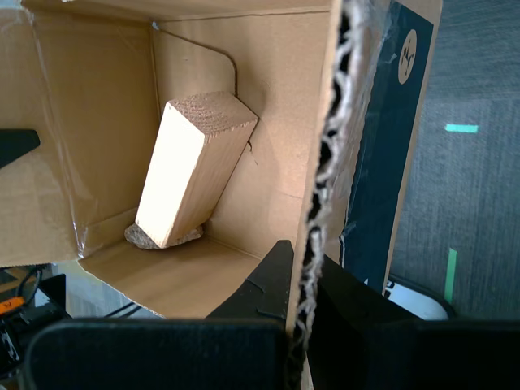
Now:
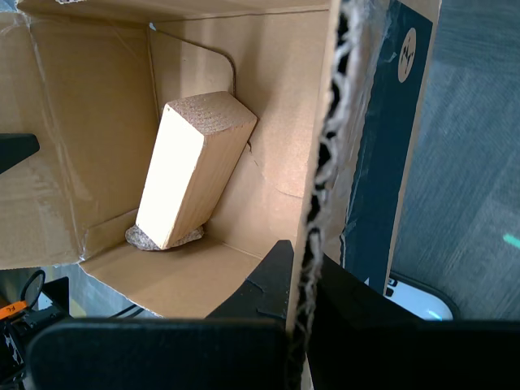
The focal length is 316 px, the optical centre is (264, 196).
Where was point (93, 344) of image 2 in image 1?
on the gripper
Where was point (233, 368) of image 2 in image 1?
on the gripper
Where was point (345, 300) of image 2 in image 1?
on the gripper
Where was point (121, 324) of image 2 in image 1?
on the gripper
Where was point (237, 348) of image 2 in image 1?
on the gripper
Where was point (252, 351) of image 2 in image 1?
on the gripper
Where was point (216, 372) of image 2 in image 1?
on the gripper
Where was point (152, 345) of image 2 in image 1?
on the gripper
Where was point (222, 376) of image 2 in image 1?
on the gripper
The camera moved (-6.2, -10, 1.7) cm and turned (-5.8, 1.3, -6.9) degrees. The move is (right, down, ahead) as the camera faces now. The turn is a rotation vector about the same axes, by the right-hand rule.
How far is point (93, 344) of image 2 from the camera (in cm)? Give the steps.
In image 1: it moves with the camera, so can't triangulate
Estimated depth: about 3.4 cm
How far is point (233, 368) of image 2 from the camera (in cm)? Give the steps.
In image 1: it moves with the camera, so can't triangulate
Estimated depth: about 3.6 cm
